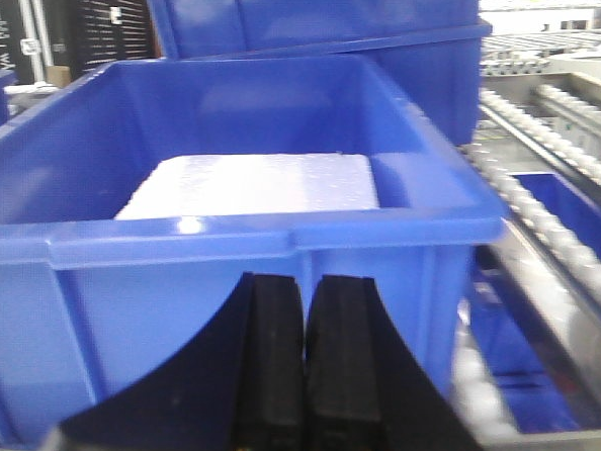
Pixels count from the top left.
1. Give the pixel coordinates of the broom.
I can't spot any broom.
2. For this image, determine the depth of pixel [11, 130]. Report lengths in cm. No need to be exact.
That's 38 centimeters.
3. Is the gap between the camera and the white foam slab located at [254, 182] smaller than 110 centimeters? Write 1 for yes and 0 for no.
1
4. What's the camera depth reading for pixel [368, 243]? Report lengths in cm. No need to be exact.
Looks like 25 centimeters.
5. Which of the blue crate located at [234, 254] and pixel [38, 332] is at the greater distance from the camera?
Farther: pixel [38, 332]
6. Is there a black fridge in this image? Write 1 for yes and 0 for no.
0
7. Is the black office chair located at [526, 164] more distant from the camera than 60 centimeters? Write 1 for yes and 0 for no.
There isn't a black office chair in this view.
